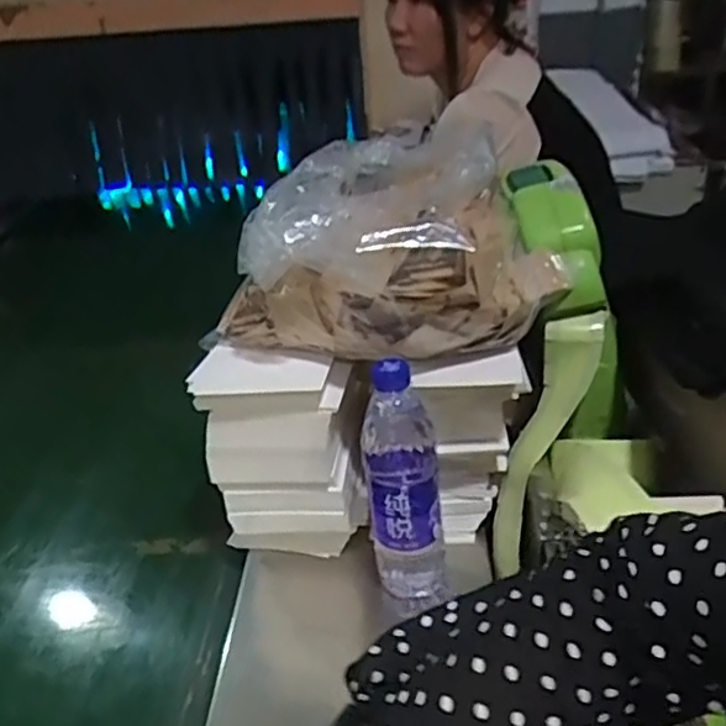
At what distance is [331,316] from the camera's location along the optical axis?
0.619 m

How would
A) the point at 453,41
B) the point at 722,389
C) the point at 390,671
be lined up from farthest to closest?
the point at 453,41 → the point at 722,389 → the point at 390,671

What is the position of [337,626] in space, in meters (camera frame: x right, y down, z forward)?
(-0.025, 0.262, 0.746)

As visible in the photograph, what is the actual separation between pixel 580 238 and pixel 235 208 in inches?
68.10

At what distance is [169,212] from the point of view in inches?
89.15

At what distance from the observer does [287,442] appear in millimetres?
663

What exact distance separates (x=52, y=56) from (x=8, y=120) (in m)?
0.225

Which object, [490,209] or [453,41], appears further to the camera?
[453,41]

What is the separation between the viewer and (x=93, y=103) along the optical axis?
1.785 metres

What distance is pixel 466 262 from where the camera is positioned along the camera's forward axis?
617 millimetres

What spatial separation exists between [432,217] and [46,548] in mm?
564

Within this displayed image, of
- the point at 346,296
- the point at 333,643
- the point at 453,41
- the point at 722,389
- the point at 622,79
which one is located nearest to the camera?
the point at 722,389

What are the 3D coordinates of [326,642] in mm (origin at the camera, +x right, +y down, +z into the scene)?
(-36, 278, 746)

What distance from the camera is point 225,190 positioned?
2.280 metres

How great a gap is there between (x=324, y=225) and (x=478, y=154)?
185mm

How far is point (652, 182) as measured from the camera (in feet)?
5.513

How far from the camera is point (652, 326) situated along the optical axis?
695mm

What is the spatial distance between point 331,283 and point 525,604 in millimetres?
341

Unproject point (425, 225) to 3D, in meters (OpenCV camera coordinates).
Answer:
(0.051, -0.112, 0.612)

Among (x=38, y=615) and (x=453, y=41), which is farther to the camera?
(x=453, y=41)

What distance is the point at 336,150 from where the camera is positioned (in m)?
0.725

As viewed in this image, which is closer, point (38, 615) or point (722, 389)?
point (722, 389)

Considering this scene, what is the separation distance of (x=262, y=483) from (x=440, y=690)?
15.09 inches
